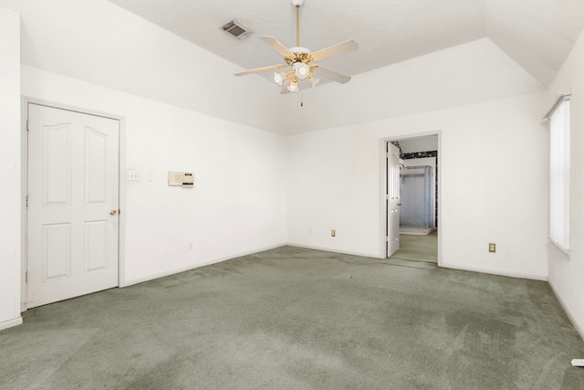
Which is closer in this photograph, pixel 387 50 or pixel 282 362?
pixel 282 362

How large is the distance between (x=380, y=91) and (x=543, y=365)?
386 cm

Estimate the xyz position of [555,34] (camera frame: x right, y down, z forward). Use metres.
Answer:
(2.30, -1.41, 2.46)

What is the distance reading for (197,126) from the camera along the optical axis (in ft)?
14.5

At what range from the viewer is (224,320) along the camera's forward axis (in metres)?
2.63

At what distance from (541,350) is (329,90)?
426 centimetres

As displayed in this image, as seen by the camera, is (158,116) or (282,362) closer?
(282,362)

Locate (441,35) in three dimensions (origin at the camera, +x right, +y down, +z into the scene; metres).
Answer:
(1.77, -1.90, 3.34)

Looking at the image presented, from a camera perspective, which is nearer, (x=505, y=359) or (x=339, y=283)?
(x=505, y=359)

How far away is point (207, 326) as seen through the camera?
2492mm

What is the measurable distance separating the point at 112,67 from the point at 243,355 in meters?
3.34

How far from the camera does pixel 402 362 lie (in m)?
1.95

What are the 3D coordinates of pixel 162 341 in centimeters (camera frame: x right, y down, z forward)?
(-103, 116, 224)

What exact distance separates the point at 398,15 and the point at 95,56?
3.27 metres

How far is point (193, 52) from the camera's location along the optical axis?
3.60m

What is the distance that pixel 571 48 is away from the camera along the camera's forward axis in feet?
8.22

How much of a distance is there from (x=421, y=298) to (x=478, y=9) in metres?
3.09

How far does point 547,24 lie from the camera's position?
7.89 ft

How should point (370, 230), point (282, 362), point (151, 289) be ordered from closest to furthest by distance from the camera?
point (282, 362)
point (151, 289)
point (370, 230)

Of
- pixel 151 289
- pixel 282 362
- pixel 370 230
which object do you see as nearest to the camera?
pixel 282 362

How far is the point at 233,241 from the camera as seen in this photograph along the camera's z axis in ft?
16.6

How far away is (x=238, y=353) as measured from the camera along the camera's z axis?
81.3 inches

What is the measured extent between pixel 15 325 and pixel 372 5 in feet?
14.6
